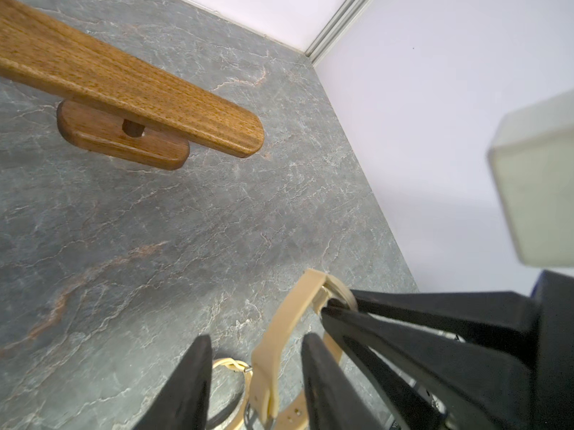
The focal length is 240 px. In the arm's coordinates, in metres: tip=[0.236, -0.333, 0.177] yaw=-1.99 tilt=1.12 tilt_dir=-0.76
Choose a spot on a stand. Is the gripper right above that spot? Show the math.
Stand: pixel (92, 71)
Going straight down, the gripper lands at: (147, 358)
Offset right in the image ≈ -0.101 m
Offset up in the image ≈ 0.180 m
Image right, in the arm's axes = (cos(yaw), sin(yaw)) = (cos(-1.99), sin(-1.99)) = (-0.407, -0.913)
Image up, in the arm's axes = (-sin(yaw), cos(yaw)) = (0.913, -0.407)
Move = offset right * image right + offset up * image up = -0.101 * (-0.407, -0.913) + 0.180 * (0.913, -0.407) = (0.205, 0.019) m
New position = tip + move = (0.236, -0.333) + (0.205, 0.019) = (0.441, -0.314) m
Length of the move = sqrt(0.205^2 + 0.019^2) = 0.206 m
Lined up (within 0.02 m)? 0.206 >= 0.02, so no
